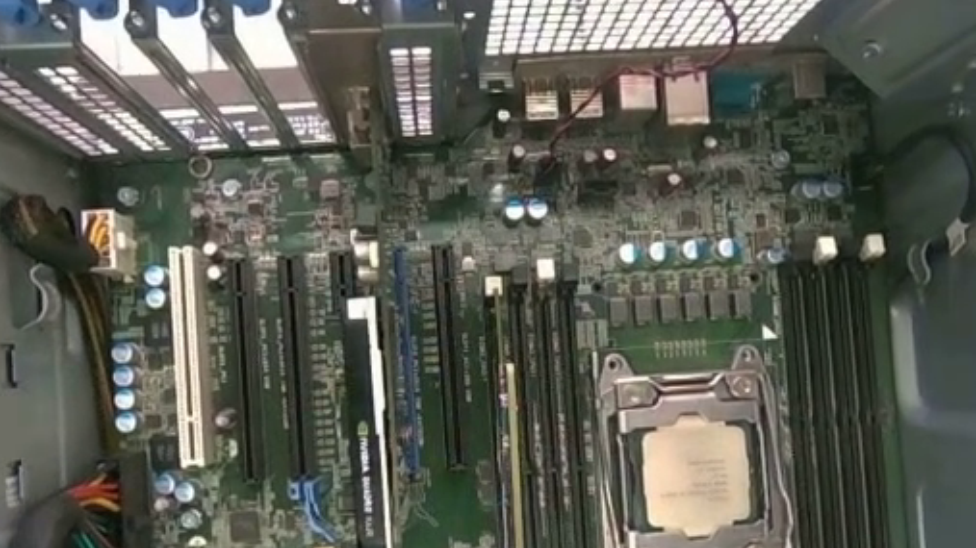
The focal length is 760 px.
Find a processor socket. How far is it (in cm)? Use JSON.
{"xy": [692, 468], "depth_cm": 30.8}
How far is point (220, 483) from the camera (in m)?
0.306
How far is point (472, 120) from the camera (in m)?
0.316
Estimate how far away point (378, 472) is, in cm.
24.0
